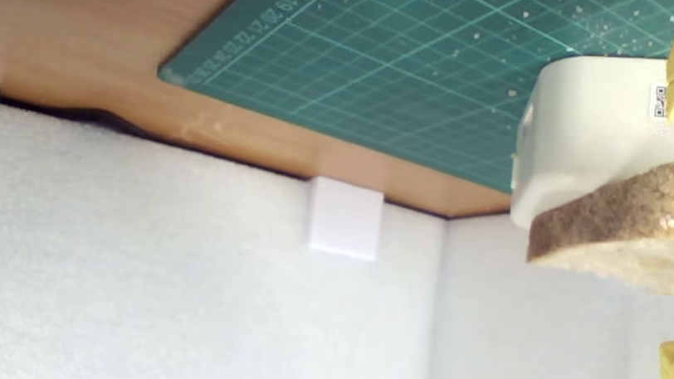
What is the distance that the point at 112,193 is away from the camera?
489 millimetres

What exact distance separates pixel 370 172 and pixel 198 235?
15.9 centimetres

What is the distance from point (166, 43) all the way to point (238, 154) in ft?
0.65

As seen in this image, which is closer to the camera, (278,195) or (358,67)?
(358,67)

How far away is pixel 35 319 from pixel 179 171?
16.0 centimetres

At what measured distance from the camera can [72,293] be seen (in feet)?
1.51

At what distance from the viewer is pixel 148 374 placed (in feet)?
1.57

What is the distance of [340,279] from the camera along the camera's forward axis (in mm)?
583

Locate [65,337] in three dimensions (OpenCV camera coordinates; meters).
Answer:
(-0.204, 0.112, 0.453)

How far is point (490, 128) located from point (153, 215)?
278 millimetres

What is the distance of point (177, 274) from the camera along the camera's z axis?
1.652 ft

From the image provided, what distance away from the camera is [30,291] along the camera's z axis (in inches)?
17.61

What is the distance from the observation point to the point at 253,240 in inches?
21.40

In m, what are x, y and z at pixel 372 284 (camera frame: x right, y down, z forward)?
(0.035, 0.094, 0.600)

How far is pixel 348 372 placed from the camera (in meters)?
0.57

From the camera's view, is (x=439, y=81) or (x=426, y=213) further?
(x=426, y=213)

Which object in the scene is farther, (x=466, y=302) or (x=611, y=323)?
(x=466, y=302)

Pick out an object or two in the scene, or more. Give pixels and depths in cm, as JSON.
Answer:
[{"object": "bread", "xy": [642, 226], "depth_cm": 24.0}, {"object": "bench", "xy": [95, 15], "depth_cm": 32.7}, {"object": "cream block", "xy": [593, 122], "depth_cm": 28.0}, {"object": "mat", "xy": [419, 31], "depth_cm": 28.8}]
